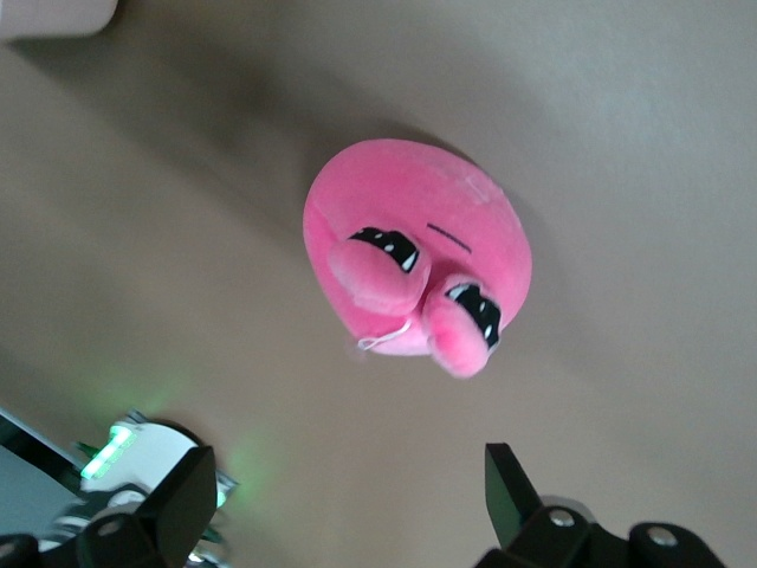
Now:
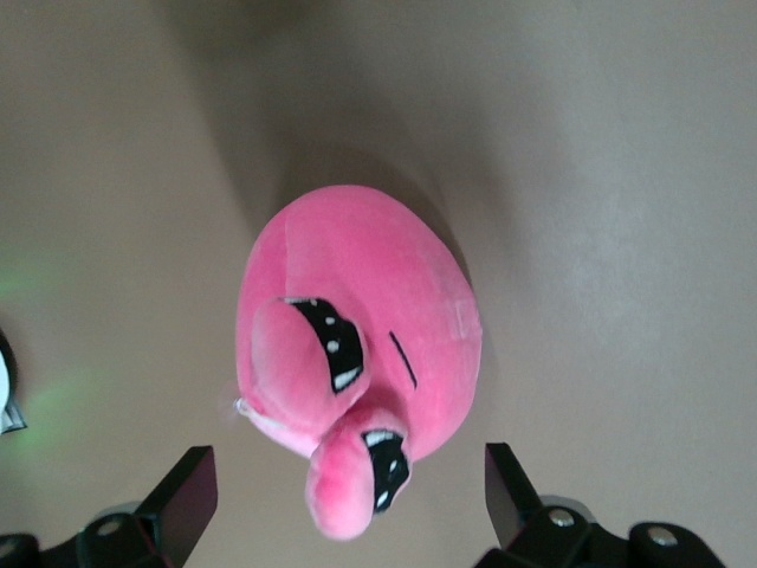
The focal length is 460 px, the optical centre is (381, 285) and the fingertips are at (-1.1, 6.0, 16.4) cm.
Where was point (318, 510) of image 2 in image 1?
[446, 358]
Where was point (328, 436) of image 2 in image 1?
[423, 308]
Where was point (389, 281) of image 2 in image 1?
[406, 191]
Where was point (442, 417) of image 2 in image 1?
[507, 264]
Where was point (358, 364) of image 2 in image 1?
[414, 250]
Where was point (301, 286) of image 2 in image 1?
[348, 231]
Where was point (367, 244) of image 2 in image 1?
[376, 177]
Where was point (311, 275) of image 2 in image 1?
[351, 221]
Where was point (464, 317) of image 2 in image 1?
[479, 186]
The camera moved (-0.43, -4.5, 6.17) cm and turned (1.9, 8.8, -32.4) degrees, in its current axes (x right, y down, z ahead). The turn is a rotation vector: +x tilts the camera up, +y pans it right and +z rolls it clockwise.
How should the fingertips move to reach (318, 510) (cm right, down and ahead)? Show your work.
Same point in image 1: (446, 358)
Lens distortion: small
Corrected for the turn = (446, 358) rotated by (-1.9, -8.8, 32.4) degrees = (325, 377)
Shift in y = 377 − 510 = -133 px
Pixels from centre = 377 − 285 = 92 px
Depth = (focal length × move down − pixels from centre × move ahead) ÷ shift = (460 × (-4.5) − 92 × 6.17) ÷ (-133) = (-2070 − 567.64) ÷ (-133) = -2637.64 ÷ (-133) = 19.8 cm
Right of the camera = (x − centre x) × depth ÷ focal length = (318 − 381) × 19.8 ÷ 460 = -2.7 cm
Down from the camera = (y − centre y) × depth ÷ focal length = (510 − 285) × 19.8 ÷ 460 = 9.7 cm
From the fingertips = (right, down, depth) − fingertips = (-2.7, 9.7, 19.8) − (-1.1, 6.0, 16.4) = (-1.6, 3.7, 3.4) cm
If I closed now, would that point be between the fingertips? no
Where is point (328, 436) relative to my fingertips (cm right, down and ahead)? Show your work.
Same point in image 1: (423, 308)
Lens distortion: small
Corrected for the turn = (423, 308) rotated by (-1.9, -8.8, 32.4) degrees = (333, 322)
Shift in y = 322 − 436 = -114 px
Pixels from centre = 322 − 285 = 37 px
Depth = (focal length × move down − pixels from centre × move ahead) ÷ shift = (460 × (-4.5) − 37 × 6.17) ÷ (-114) = (-2070 − 228.29) ÷ (-114) = -2298.29 ÷ (-114) = 20.2 cm
Right of the camera = (x − centre x) × depth ÷ focal length = (328 − 381) × 20.2 ÷ 460 = -2.3 cm
Down from the camera = (y − centre y) × depth ÷ focal length = (436 − 285) × 20.2 ÷ 460 = 6.6 cm
From the fingertips = (right, down, depth) − fingertips = (-2.3, 6.6, 20.2) − (-1.1, 6.0, 16.4) = (-1.2, 0.6, 3.8) cm
If I closed now, would that point be between the fingertips? no
